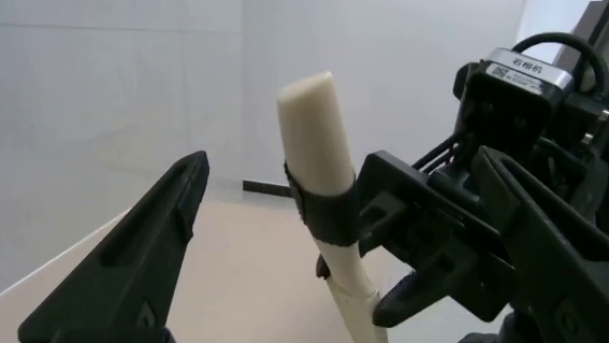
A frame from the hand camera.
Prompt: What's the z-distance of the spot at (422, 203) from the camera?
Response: 21.2 centimetres

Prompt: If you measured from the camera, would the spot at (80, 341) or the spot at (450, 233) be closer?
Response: The spot at (80, 341)

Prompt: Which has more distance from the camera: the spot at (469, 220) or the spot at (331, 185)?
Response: The spot at (469, 220)

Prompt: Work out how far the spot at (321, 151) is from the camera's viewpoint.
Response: 10.0 centimetres

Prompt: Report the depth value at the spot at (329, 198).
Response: 11.1 centimetres

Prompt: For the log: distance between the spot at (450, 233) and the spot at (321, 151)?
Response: 13.6 centimetres

